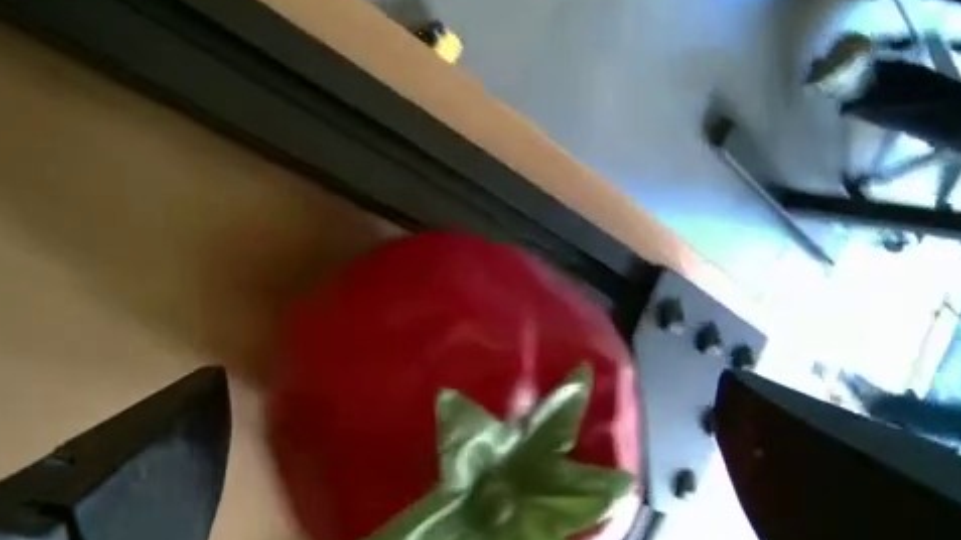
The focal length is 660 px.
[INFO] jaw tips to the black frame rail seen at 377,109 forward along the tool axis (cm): 3.1
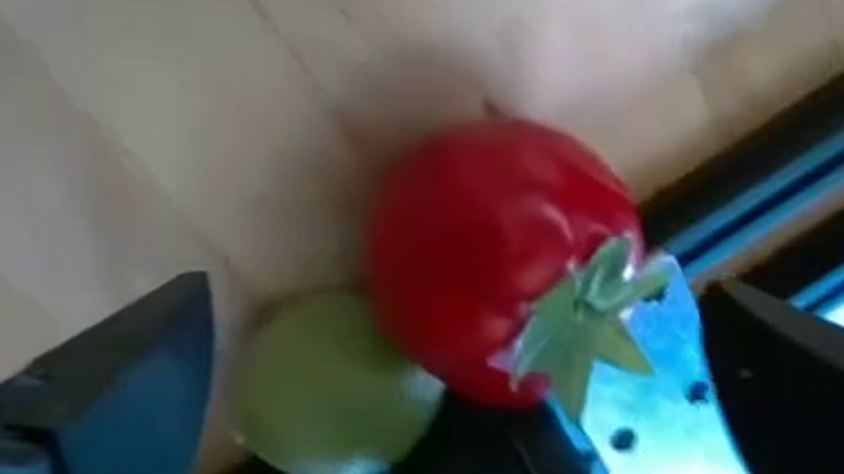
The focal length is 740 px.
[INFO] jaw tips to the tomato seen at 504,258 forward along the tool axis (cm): 5.7
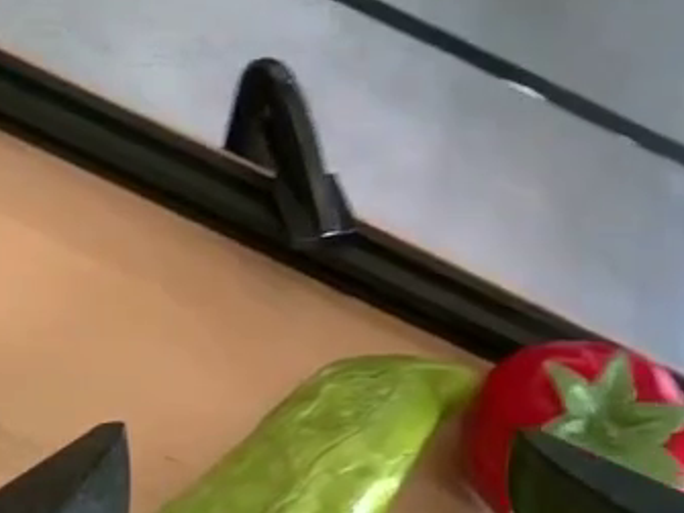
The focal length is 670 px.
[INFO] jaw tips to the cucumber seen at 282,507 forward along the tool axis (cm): 6.4
